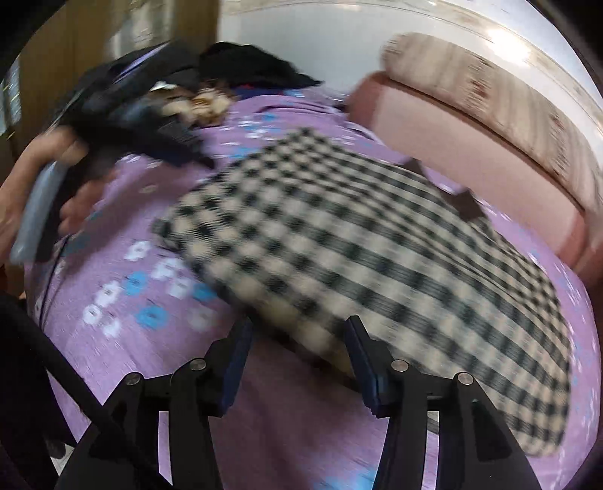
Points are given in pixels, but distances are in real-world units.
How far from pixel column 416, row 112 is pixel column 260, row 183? Between pixel column 260, row 183 and pixel column 416, row 112, the distance is 47.2cm.
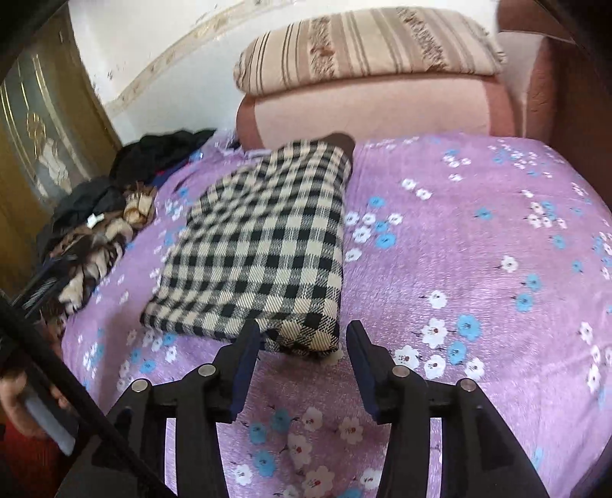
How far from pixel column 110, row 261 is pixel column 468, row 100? Between pixel column 468, row 100 and pixel column 110, row 261, the distance is 96.0cm.
